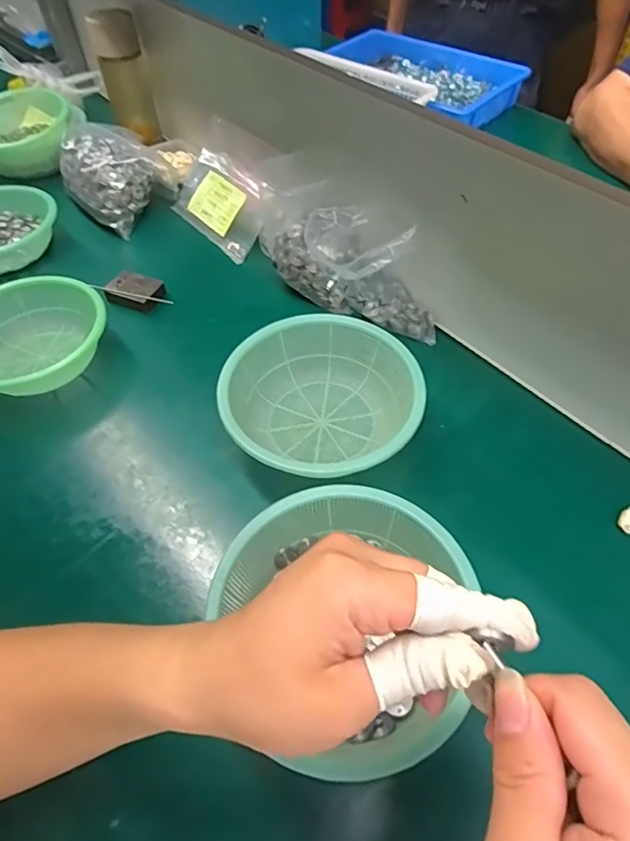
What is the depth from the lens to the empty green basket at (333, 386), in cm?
51.1
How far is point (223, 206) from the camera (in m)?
0.73
